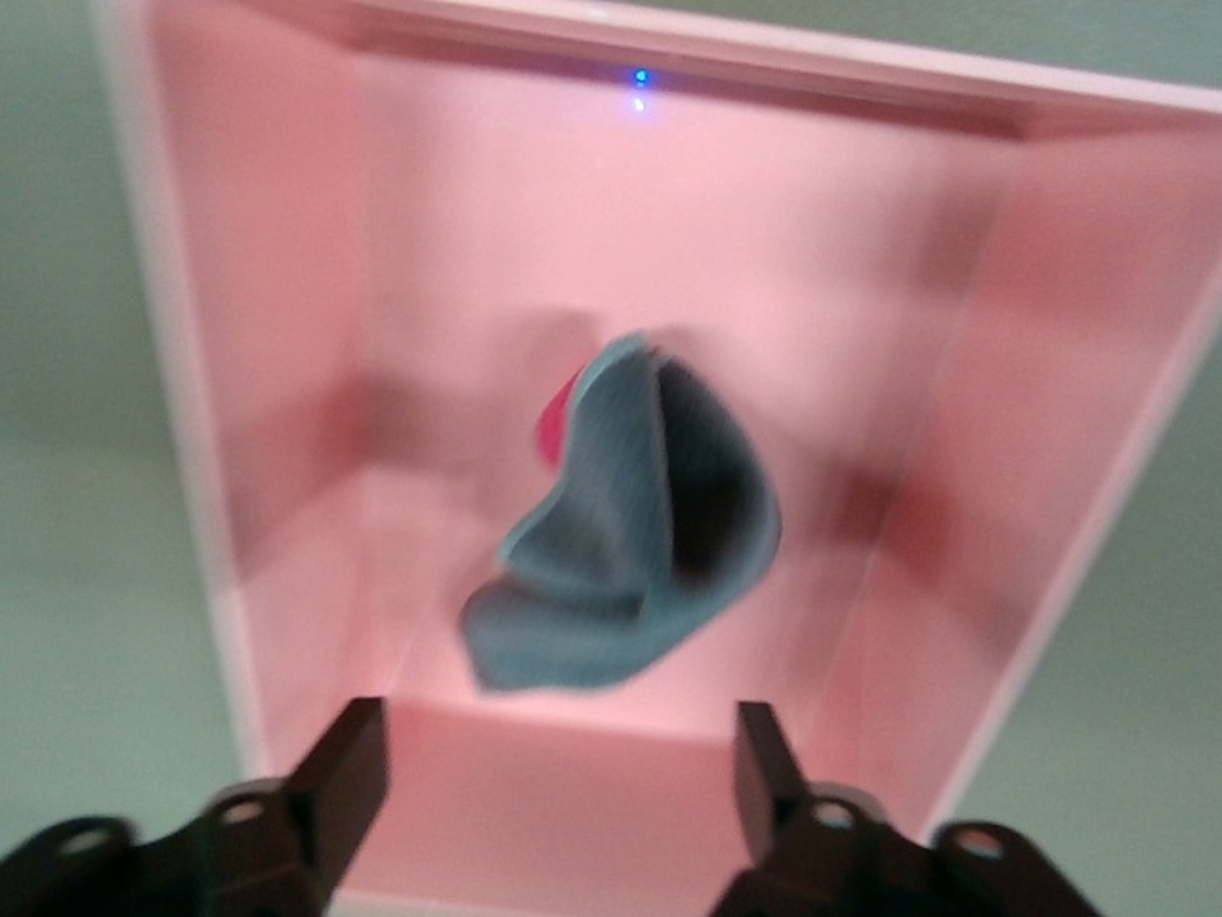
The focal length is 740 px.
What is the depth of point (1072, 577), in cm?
19.9
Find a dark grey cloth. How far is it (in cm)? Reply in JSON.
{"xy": [623, 526], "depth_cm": 21.8}
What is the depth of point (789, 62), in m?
0.182
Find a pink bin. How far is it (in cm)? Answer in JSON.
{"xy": [1032, 440], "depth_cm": 21.9}
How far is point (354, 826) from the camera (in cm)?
13.5
